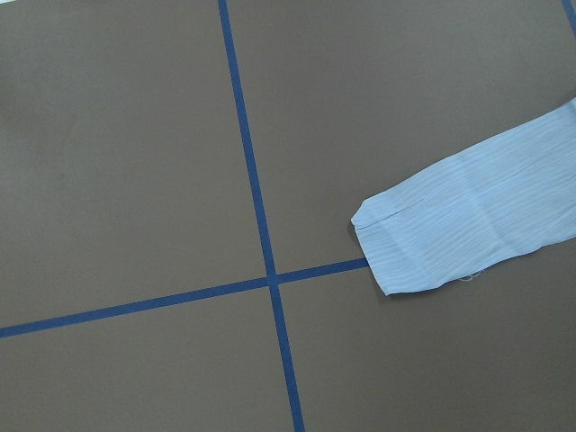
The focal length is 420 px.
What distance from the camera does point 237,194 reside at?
45.8cm

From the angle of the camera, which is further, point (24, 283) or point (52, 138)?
point (52, 138)

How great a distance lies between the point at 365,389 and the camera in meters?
0.417

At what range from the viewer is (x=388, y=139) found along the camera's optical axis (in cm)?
46.5

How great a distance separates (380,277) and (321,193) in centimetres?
10.9

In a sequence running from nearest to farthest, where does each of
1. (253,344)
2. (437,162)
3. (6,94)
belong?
(253,344), (437,162), (6,94)

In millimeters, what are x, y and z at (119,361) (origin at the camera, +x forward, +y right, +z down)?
(430, -174, 147)

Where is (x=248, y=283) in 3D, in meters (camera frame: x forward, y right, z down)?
(0.440, -0.042, 0.068)

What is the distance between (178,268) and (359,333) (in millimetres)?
201

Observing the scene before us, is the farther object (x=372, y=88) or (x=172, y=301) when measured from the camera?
(x=372, y=88)

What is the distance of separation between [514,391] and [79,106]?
559mm

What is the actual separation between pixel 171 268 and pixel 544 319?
0.389 metres

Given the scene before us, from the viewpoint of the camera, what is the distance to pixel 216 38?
1.624ft

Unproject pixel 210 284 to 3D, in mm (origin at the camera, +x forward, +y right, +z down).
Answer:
(441, -82, 70)

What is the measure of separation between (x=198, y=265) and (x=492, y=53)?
410mm

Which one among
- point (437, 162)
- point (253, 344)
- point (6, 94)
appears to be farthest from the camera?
point (6, 94)

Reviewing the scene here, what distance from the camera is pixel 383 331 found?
0.427m

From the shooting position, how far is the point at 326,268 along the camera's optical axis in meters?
0.441

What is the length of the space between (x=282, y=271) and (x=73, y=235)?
23.1 centimetres

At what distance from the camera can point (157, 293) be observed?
441mm

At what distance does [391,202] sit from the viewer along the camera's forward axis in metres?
0.448

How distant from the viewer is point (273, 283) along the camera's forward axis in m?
0.439

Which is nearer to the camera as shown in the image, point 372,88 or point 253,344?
point 253,344
